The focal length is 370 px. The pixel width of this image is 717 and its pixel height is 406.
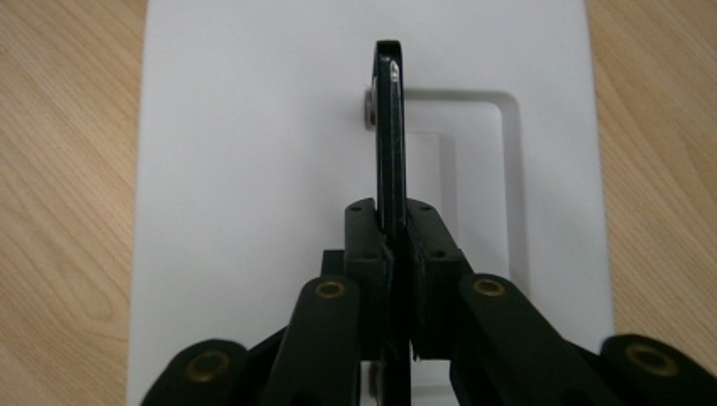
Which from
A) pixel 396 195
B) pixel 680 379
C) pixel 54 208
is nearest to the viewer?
pixel 680 379

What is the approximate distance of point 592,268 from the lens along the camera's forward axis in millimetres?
153

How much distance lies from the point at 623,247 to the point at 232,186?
17.3 cm

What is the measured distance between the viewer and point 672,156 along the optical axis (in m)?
0.169

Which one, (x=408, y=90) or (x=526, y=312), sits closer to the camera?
(x=526, y=312)

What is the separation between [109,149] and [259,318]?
0.095 meters

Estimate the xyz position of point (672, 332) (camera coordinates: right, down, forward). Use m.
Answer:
(0.139, 0.057, 0.161)

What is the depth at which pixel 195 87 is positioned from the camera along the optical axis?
0.504 ft

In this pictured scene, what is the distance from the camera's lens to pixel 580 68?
16.9 centimetres

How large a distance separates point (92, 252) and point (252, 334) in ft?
0.244

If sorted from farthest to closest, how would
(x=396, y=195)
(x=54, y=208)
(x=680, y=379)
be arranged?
1. (x=54, y=208)
2. (x=396, y=195)
3. (x=680, y=379)

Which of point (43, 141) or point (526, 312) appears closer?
point (526, 312)

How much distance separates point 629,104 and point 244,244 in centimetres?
18.5

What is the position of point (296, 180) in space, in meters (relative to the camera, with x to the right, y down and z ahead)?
(-0.026, -0.009, 0.154)

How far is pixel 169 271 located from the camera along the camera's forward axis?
14.6 centimetres

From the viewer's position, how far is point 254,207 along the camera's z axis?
151 millimetres

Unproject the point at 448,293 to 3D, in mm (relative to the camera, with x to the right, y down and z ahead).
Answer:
(19, 18, 75)

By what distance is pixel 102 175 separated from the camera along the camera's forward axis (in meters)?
0.152

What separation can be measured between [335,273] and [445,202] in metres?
0.087

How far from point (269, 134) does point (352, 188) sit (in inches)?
1.64

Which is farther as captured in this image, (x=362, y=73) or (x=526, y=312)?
(x=362, y=73)

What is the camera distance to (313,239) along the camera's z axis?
0.147 m

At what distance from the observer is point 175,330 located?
0.144 meters
